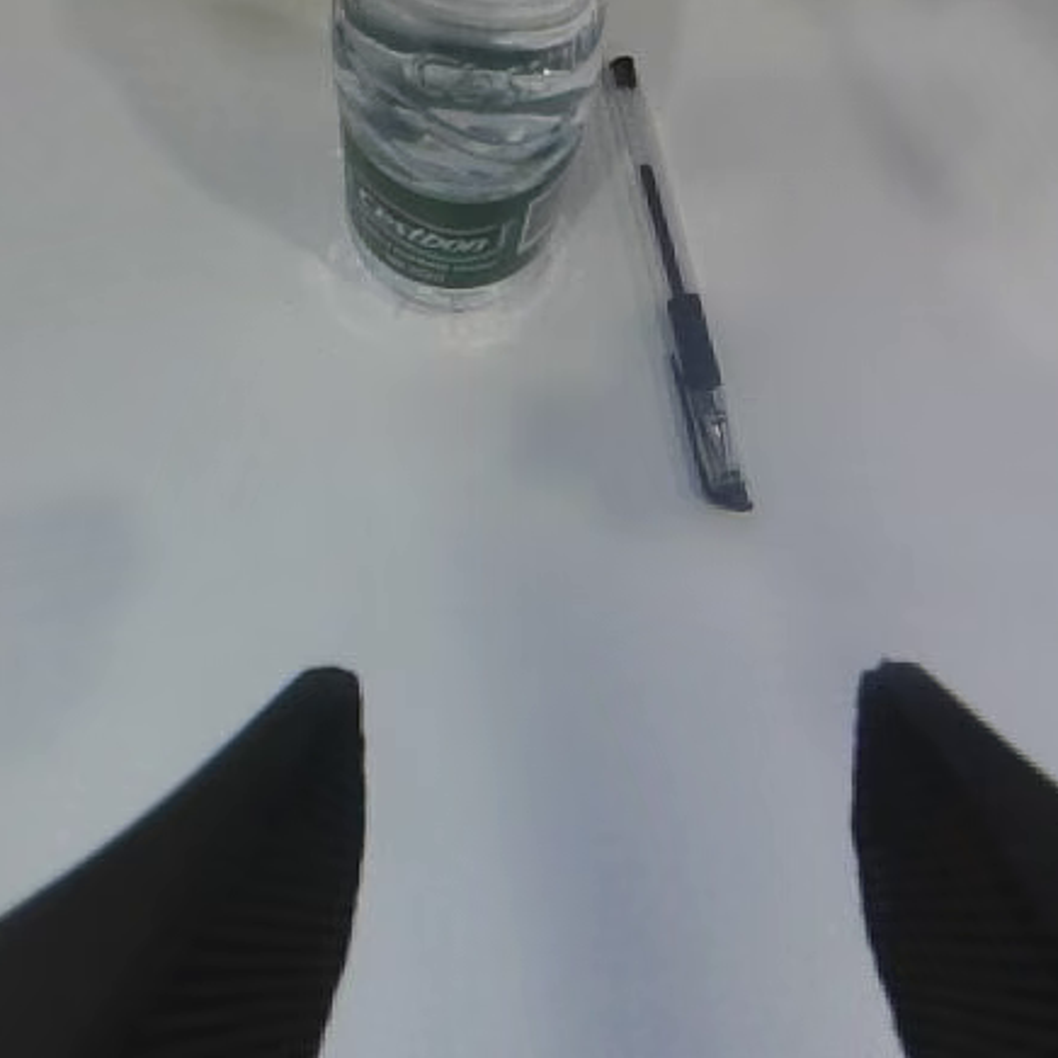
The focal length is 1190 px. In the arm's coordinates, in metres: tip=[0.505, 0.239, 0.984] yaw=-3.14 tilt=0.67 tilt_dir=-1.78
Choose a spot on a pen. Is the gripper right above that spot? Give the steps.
Pen: at (695, 365)
Where the gripper would land: (469, 769)
Gap right in the image ~ 0.062 m
Gap up in the image ~ 0.117 m
Image right, in the arm's axes = (cos(yaw), sin(yaw)) = (cos(-3.14), sin(-3.14)) = (-1.000, -0.002)
Image up, in the arm's axes = (-sin(yaw), cos(yaw)) = (0.002, -1.000)
Move = gap right * image right + gap up * image up = 0.062 * (-1.000, -0.002) + 0.117 * (0.002, -1.000) = (-0.062, -0.117) m
New position = tip + move = (0.505, 0.239) + (-0.062, -0.117) = (0.443, 0.122) m
Distance to move = sqrt((-0.062)**2 + (-0.117)**2) = 0.132 m
Lined up (within 0.02 m)? 0.132 >= 0.02, so no
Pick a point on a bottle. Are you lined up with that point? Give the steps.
Bottle: at (469, 20)
Where the gripper would land: (469, 769)
Gap right in the image ~ -0.015 m
Gap up in the image ~ 0.141 m
Image right, in the arm's axes = (cos(yaw), sin(yaw)) = (cos(-3.14), sin(-3.14)) = (-1.000, -0.002)
Image up, in the arm's axes = (-sin(yaw), cos(yaw)) = (0.002, -1.000)
Move = gap right * image right + gap up * image up = -0.015 * (-1.000, -0.002) + 0.141 * (0.002, -1.000) = (0.015, -0.141) m
New position = tip + move = (0.505, 0.239) + (0.015, -0.141) = (0.520, 0.098) m
Distance to move = sqrt(0.015**2 + (-0.141)**2) = 0.142 m
Lined up (within 0.02 m)? 0.142 >= 0.02, so no
